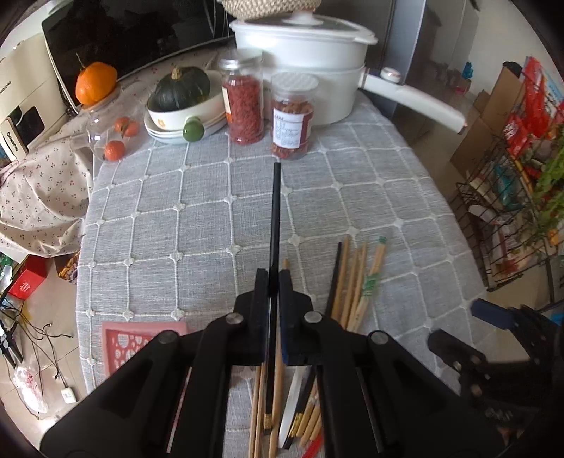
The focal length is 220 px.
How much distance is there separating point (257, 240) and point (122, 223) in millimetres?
200

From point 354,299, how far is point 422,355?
4.73 inches

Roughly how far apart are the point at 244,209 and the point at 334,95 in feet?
0.72

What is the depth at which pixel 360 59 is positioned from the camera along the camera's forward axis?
241 mm

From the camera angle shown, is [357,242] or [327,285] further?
[357,242]

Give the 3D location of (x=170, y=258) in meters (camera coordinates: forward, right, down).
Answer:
(0.237, -0.121, 0.044)

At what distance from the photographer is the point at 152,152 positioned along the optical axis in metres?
0.33

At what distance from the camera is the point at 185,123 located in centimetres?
26.0

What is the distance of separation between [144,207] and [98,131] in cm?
19.1

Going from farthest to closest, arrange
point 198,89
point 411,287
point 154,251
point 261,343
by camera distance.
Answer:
point 198,89 → point 154,251 → point 411,287 → point 261,343

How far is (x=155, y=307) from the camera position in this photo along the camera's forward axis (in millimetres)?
210

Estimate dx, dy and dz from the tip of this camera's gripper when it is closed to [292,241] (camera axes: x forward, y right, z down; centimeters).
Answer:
(11.8, 2.3, -1.2)

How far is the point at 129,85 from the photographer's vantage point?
303 mm

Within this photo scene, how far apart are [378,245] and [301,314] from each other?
197 mm

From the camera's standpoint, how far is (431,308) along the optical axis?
0.20 metres

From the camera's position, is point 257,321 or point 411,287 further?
point 411,287

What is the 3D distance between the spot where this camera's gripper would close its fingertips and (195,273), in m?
0.13

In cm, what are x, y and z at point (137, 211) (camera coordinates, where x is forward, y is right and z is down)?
(26.6, -19.2, -1.4)

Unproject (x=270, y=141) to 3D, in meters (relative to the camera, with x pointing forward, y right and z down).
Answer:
(0.331, -0.003, -0.129)

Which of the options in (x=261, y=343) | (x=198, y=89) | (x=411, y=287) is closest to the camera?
(x=261, y=343)

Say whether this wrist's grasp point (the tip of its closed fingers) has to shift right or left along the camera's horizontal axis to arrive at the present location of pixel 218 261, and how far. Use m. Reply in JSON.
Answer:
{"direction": "left", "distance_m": 0.061}

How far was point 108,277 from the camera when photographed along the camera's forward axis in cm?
22.1

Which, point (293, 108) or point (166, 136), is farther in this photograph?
point (166, 136)

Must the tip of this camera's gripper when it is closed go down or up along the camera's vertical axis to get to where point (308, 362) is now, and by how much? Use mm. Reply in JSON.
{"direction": "down", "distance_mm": 17}

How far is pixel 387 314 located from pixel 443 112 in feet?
1.08

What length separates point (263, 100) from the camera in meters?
0.28

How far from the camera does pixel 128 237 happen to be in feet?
0.82
